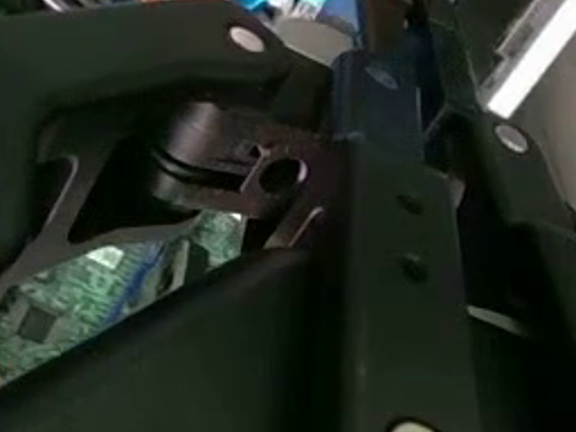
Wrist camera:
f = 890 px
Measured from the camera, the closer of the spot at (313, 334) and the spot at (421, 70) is the spot at (313, 334).
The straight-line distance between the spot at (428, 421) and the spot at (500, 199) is 0.05 meters.
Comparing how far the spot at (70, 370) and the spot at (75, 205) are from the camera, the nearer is the spot at (70, 370).
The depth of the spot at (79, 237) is 0.10 meters.
